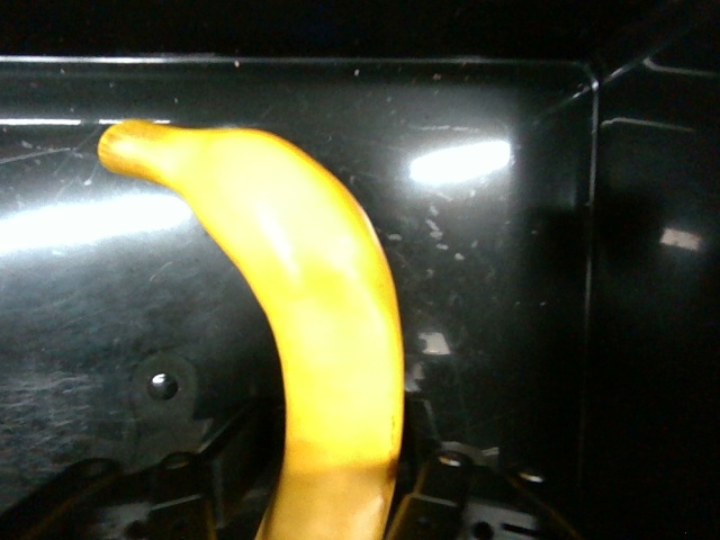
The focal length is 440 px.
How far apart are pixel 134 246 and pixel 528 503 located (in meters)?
0.139

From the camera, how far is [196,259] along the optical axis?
0.148 metres

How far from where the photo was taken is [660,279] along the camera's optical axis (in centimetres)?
12.9

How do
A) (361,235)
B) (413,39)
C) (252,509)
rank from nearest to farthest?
1. (361,235)
2. (413,39)
3. (252,509)

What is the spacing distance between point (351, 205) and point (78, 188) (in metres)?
0.095

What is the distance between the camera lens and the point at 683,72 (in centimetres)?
12.3

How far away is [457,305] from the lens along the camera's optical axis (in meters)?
0.155

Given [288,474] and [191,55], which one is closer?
[288,474]

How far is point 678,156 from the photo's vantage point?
0.124 metres

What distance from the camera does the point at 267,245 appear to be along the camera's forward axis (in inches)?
4.51

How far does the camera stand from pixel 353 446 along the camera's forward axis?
0.116 meters

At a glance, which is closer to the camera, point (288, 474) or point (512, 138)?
point (288, 474)

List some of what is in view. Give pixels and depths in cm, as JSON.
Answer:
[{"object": "banana", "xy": [321, 325], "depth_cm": 11.3}, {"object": "glossy box floor", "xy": [505, 280], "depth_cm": 15.5}]

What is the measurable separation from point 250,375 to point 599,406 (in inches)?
4.89

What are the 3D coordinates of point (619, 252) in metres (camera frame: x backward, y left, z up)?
(-0.145, -0.085, 0.007)

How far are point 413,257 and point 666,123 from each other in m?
0.086

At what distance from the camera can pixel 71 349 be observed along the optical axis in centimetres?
14.8

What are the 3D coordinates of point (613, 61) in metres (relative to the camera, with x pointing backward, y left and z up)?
(-0.143, -0.083, 0.071)
